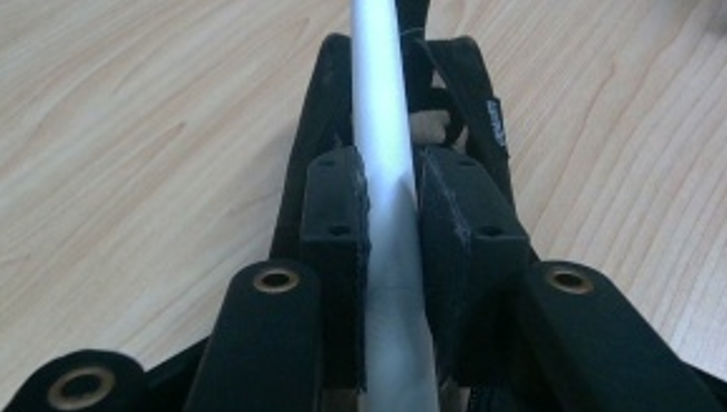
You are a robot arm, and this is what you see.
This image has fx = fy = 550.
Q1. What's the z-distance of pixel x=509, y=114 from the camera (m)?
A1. around 0.271 metres

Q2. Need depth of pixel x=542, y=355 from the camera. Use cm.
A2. around 6.8 centimetres

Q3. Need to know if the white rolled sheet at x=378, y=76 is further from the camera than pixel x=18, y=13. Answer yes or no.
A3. no

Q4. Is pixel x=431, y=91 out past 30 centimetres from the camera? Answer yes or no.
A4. no

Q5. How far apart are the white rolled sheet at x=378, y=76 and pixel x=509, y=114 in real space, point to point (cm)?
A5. around 14.5 centimetres

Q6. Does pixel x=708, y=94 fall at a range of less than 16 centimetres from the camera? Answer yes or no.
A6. no

